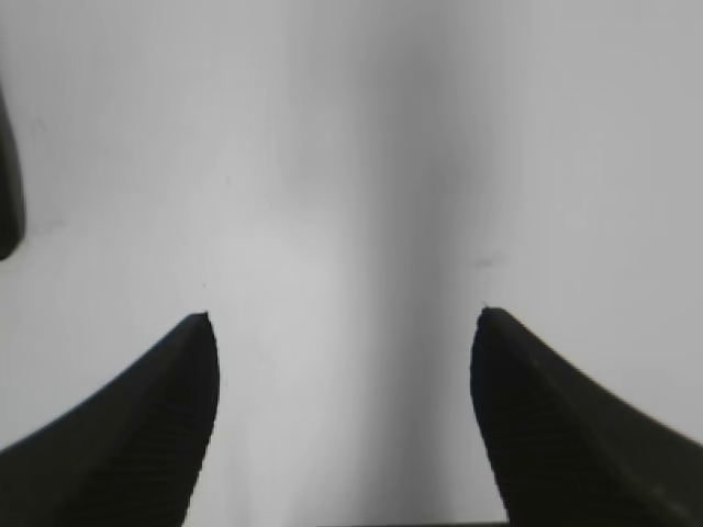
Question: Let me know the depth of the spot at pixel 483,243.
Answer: About 12.1 inches from the camera.

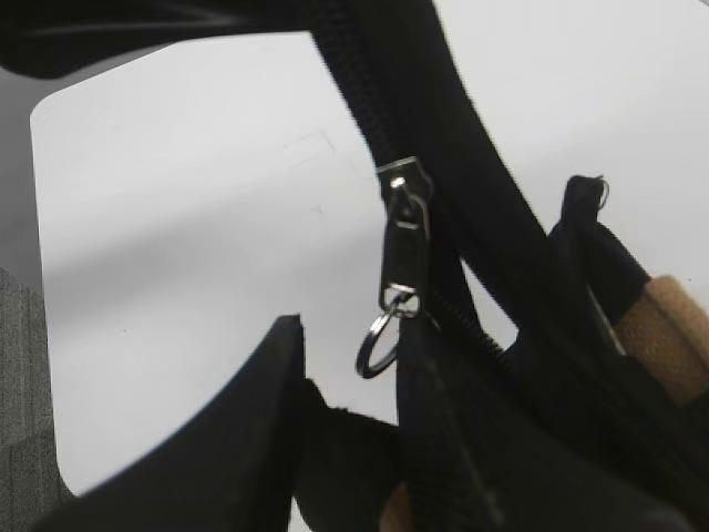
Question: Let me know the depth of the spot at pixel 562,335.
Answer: About 4.2 inches from the camera.

